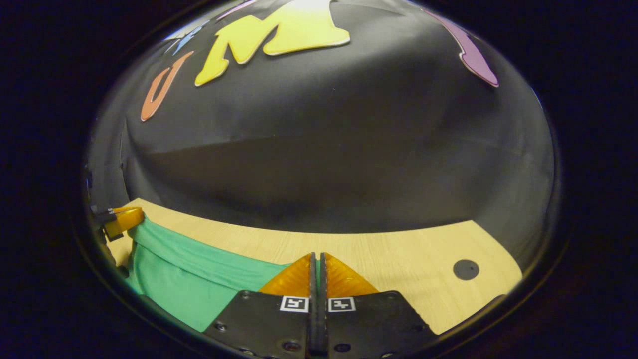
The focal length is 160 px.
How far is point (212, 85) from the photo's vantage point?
20.1 cm

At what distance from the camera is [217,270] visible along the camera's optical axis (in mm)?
149

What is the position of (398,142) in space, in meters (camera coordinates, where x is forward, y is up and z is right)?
(0.204, 0.068, 0.112)

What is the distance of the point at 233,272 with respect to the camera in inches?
6.02

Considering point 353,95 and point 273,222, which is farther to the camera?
point 273,222

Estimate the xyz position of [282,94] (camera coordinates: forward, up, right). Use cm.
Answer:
(19.4, 14.8, -5.6)

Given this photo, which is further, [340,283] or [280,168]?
[280,168]

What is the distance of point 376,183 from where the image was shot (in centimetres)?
23.5

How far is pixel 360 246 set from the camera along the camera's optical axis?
0.727 ft

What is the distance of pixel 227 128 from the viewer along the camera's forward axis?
22.6 cm

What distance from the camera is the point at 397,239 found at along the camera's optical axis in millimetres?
227

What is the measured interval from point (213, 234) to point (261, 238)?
0.107m

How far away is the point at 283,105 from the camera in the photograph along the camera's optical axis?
20.1 cm

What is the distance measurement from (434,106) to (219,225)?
46.5cm

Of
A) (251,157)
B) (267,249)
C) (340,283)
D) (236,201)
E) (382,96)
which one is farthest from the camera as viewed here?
(236,201)

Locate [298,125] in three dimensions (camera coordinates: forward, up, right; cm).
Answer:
(21.3, 9.4, -3.2)

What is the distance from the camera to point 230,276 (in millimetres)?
145

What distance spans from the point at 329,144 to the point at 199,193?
32.1 centimetres

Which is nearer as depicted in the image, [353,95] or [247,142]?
[353,95]

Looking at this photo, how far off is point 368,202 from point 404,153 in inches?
4.19

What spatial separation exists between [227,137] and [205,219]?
0.226m

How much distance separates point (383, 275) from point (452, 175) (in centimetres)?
21.4

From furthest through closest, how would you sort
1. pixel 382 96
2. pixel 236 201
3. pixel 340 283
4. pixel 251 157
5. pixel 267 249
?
1. pixel 236 201
2. pixel 251 157
3. pixel 267 249
4. pixel 382 96
5. pixel 340 283
